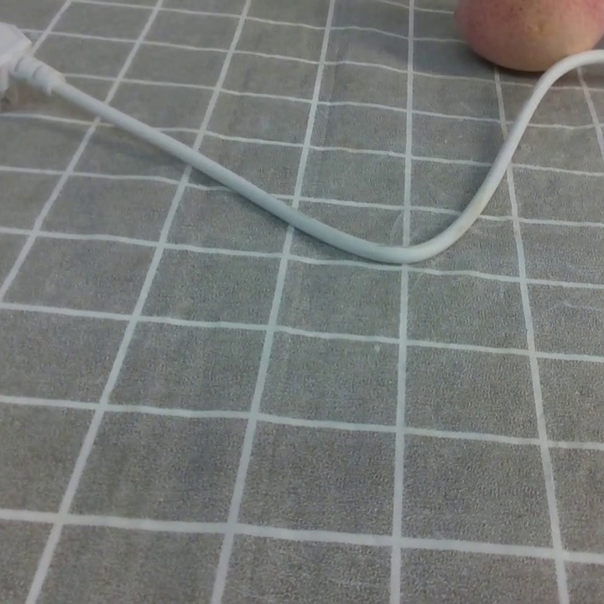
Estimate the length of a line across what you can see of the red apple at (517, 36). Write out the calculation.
Actual size ≈ 7.3 cm
Edges: (462, 36), (602, 36)
Apparent size = 602 - 462 = 140 px
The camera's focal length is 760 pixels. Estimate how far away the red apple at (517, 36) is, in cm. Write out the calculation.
Distance = focal length × actual size / apparent size = 760 × 7.3 / 140 = 39.6 cm
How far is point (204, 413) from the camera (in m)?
0.247
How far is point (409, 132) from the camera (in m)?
0.370
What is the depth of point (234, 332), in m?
0.271
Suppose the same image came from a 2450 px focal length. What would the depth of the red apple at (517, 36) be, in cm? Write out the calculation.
Distance = focal length × actual size / apparent size = 2450 × 7.3 / 140 = 127.8 cm
